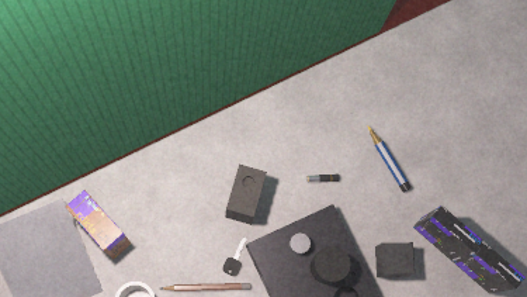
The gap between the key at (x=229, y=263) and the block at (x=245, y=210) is 0.8 inches.
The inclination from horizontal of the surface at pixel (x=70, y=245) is 19 deg.
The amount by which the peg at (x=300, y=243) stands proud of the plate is 0.9 inches.
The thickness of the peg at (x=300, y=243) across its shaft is 1.1 inches.
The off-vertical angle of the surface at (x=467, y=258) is 0 deg.
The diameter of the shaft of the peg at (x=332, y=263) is 1.8 inches.
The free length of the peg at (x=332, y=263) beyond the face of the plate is 1.8 inches.
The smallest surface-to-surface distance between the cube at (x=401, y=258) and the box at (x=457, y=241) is 1.1 inches.
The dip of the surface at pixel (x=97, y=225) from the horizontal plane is 0 deg.
